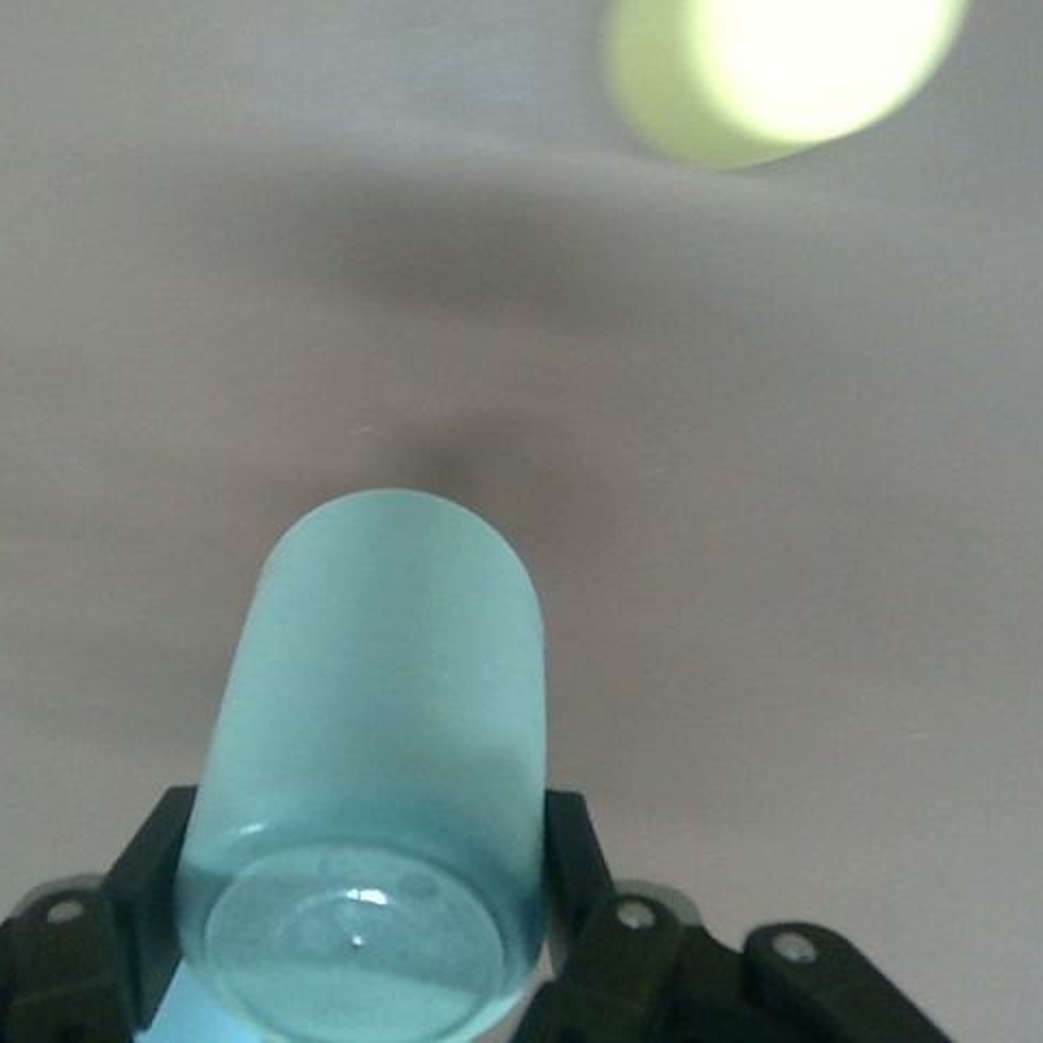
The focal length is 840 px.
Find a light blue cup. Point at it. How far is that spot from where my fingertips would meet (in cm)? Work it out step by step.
Where the fingertips would meet: pixel (380, 831), depth ≈ 16.4 cm
Light blue cup: pixel (359, 878), depth ≈ 11.6 cm
Ahead = object depth - fingertip depth = 11.6 - 16.4 = -4.8 cm
Right of the fingertips ≈ 0.0 cm
Down from the fingertips ≈ -1.1 cm
Distance = sqrt(ahead^2 + right^2 + down^2) = sqrt((-4.8)^2 + 0.0^2 + (-1.1)^2) = 4.9 cm
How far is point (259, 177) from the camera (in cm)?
28.1
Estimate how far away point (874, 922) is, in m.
0.410
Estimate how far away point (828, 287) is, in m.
0.285
